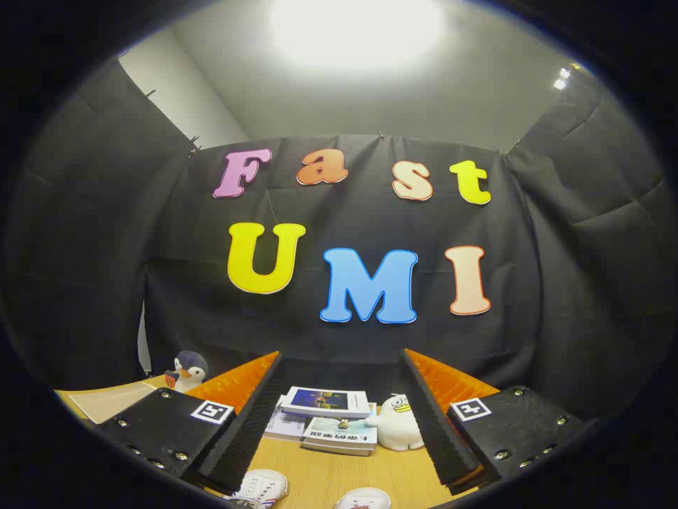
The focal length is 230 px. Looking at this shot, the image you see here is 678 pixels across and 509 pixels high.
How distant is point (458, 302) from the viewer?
0.814 meters

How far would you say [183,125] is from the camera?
127.9 cm

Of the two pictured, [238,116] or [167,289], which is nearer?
[167,289]

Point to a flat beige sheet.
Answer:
[107, 401]

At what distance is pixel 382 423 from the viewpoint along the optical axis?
410mm

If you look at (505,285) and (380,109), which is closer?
(505,285)

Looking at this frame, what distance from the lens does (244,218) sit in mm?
1019

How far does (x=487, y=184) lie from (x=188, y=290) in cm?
161.8

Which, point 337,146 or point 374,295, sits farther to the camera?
point 337,146

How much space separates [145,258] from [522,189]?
81.48 inches

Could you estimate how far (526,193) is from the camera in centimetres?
90.5

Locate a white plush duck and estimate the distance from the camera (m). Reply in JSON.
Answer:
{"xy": [397, 424], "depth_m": 0.383}

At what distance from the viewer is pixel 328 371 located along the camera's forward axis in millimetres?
804

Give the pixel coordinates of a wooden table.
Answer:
(320, 475)

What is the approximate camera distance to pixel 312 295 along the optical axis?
897 mm

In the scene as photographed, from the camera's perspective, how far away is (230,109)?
5.958ft

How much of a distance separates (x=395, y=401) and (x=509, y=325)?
0.625 meters

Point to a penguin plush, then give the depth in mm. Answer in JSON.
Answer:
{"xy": [188, 370], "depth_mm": 465}

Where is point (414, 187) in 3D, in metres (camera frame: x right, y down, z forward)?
(0.352, -0.364, 1.014)

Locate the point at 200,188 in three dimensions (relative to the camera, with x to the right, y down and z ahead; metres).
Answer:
(-0.776, -0.434, 1.095)

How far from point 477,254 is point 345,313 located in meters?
0.623
